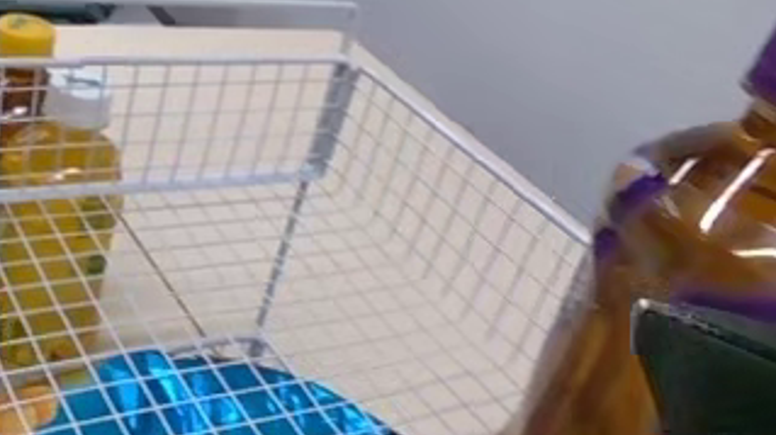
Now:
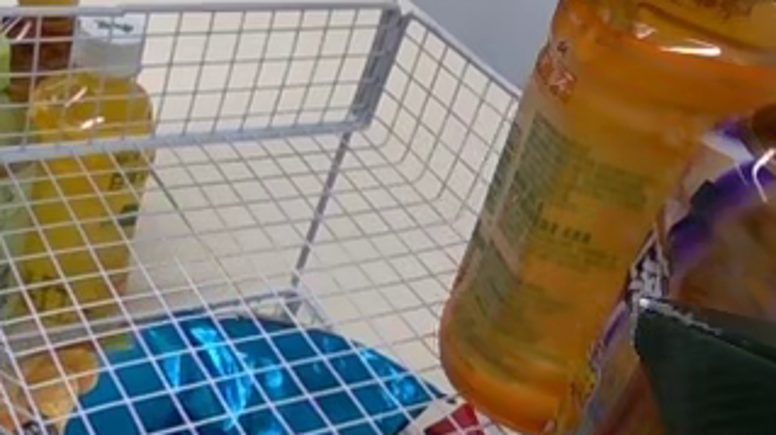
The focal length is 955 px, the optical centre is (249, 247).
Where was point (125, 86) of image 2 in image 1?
[87, 134]
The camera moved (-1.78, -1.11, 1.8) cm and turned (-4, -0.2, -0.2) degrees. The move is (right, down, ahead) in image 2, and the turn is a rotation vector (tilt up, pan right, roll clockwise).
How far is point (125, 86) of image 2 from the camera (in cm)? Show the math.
Match in image 1: (87, 134)
Lens distortion: small
With the camera's turn undone = (87, 134) rotated by (4, 0.2, 0.2) degrees = (89, 65)
Disparity in x = 89 - 125 = -36 px
Pixels from centre = 89 - 249 = -160 px
Depth = (focal length * move right - pixels from centre * move ahead) / disparity = (955 * (-1.78) - (-160) * 1.8) / (-36) = (-1699.9 - (-288)) / (-36) = -1411.9 / (-36) = 39.2 cm
